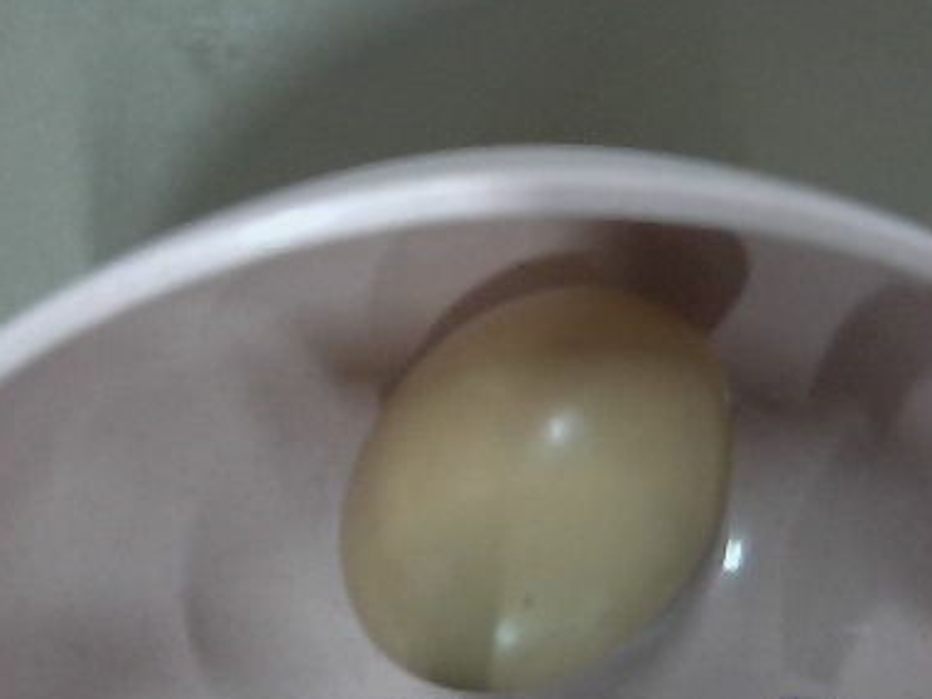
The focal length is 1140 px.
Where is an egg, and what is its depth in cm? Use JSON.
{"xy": [538, 496], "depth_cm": 13.3}
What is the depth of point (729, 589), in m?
0.171
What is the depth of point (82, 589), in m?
0.144
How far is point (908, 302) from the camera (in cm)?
12.2
